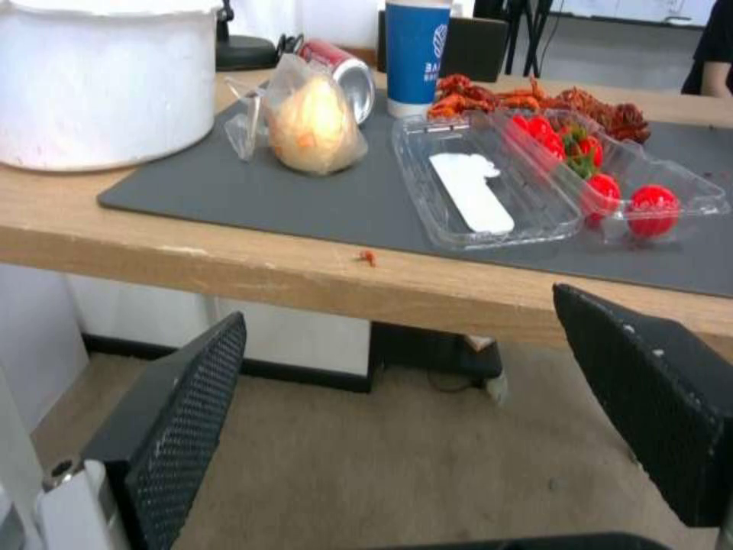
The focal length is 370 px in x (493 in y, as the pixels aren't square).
Q: Of pixel (138, 257) and the bun bag at (313, 126), which one is farther from the camera?
A: the bun bag at (313, 126)
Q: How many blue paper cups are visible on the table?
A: One cup
Q: Is pixel (435, 369) more distant from the camera than 110 in? (yes/no)
A: no
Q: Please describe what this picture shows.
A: A wooden table with a dark grey mat holds a white container, a bagged round item, a can, a blue paper cup, a clear plastic box with small red tomatoes and some reddish scraps, with two black gripper fingers in the foreground.
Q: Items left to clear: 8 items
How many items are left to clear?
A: There are 8 items left to clear.
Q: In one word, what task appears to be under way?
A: Cleaning
